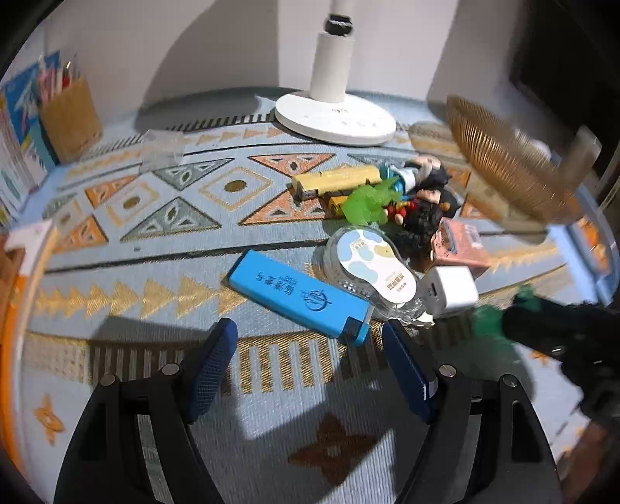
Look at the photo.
From where the camera stands, is the surface at x=254, y=419 or the surface at x=226, y=304 closer?
Answer: surface at x=254, y=419
I want to know how far the surface at x=490, y=192 is from the camera. I need it in inches.
Answer: 9.4
What's the as-the-crow-flies distance from the surface at x=335, y=94 to the surface at x=213, y=296? I need it in inches.
Answer: 11.5
Could you estimate how far the surface at x=335, y=94 is from the camera? I need it in inches.
Answer: 10.4
